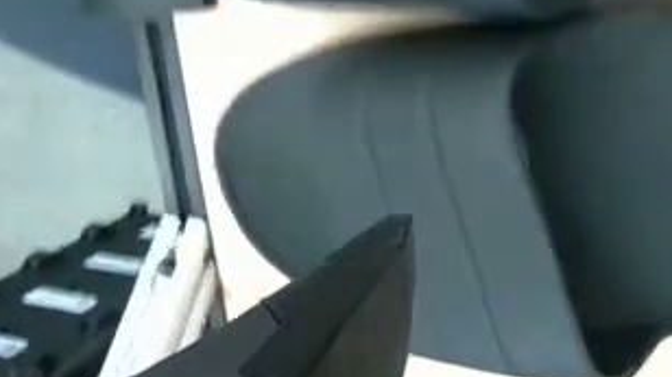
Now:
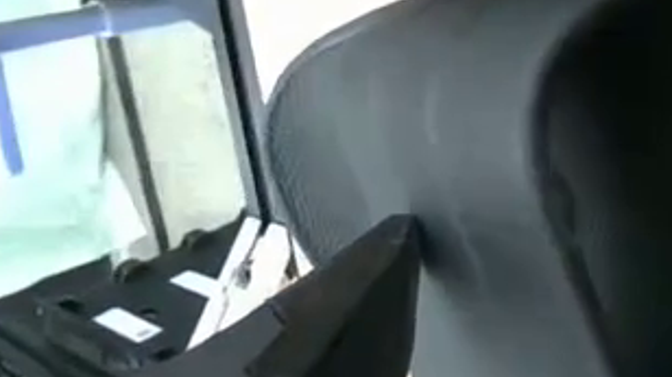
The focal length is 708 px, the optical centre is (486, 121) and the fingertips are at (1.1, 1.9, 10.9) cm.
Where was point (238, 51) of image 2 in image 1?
[168, 83]
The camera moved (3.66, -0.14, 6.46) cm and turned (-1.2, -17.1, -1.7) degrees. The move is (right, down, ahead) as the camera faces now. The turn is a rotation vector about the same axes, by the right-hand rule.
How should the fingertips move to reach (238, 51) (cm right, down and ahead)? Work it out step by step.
Match in image 1: (168, 83)
Lens distortion: small
Without the rotation = (168, 83) rotated by (1.2, 17.1, 1.7) degrees = (399, 66)
Disparity in x = 399 - 238 = 161 px
Pixels from centre = 399 - 486 = -87 px
Depth = (focal length × move right - pixels from centre × move ahead) / disparity = (708 × 3.66 - (-87) × 6.46) / 161 = (2591.28 - (-562.02)) / 161 = 3153.3 / 161 = 19.6 cm
Right of the camera = (x - centre x) × depth / focal length = (238 - 486) × 19.6 / 708 = -6.9 cm
Down from the camera = (y - centre y) × depth / focal length = (51 - 121) × 19.6 / 708 = -1.9 cm
From the fingertips = (right, down, depth) - fingertips = (-6.9, -1.9, 19.6) - (1.1, 1.9, 10.9) = (-8.0, -3.8, 8.7) cm
Between the fingers? no
